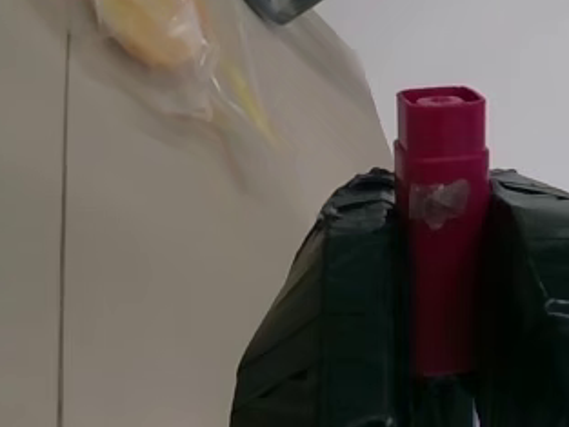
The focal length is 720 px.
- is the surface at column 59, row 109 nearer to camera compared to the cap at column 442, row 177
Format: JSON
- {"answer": false}
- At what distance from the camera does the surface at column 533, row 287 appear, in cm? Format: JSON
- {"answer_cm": 6.4}
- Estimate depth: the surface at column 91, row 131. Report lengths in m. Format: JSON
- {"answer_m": 0.293}
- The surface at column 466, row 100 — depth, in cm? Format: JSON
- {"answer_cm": 8.2}
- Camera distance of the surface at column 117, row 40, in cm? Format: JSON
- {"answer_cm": 32.0}
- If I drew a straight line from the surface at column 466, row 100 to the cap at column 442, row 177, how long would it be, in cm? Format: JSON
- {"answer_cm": 1.1}
